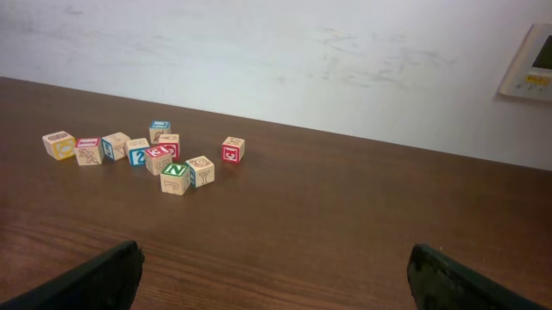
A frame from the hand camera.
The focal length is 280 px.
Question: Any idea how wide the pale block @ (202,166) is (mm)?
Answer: 34 mm.

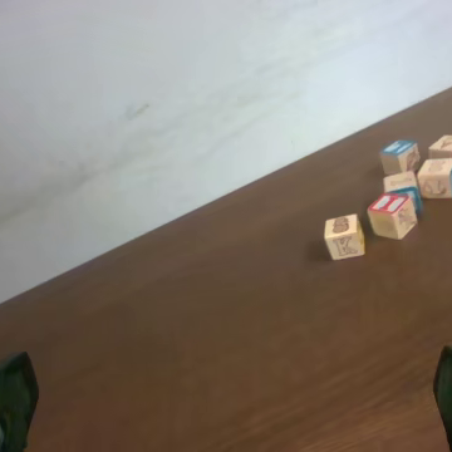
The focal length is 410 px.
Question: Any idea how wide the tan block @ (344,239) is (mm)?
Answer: 34 mm.

